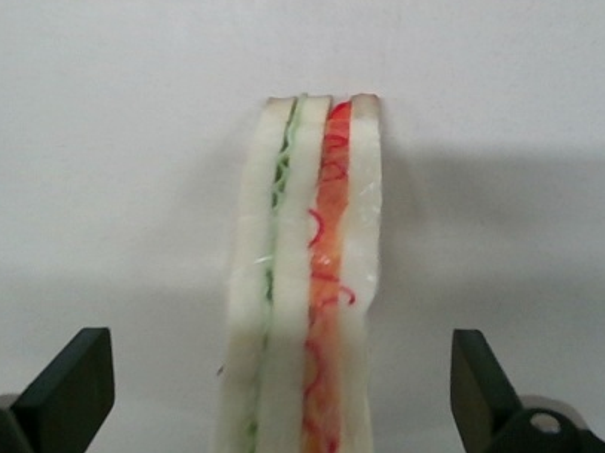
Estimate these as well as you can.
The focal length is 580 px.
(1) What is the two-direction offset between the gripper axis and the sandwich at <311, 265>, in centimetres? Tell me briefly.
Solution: Roughly 0.6 centimetres right and 1.2 centimetres up.
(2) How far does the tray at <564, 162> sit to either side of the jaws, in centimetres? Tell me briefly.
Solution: 10.9 centimetres right, roughly.
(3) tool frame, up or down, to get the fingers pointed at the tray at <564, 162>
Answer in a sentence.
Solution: It's up in the gripper's frame.
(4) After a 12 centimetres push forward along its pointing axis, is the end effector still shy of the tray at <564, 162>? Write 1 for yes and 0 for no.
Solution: 0
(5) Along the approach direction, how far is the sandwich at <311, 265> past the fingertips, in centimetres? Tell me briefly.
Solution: 2.6 centimetres or so.
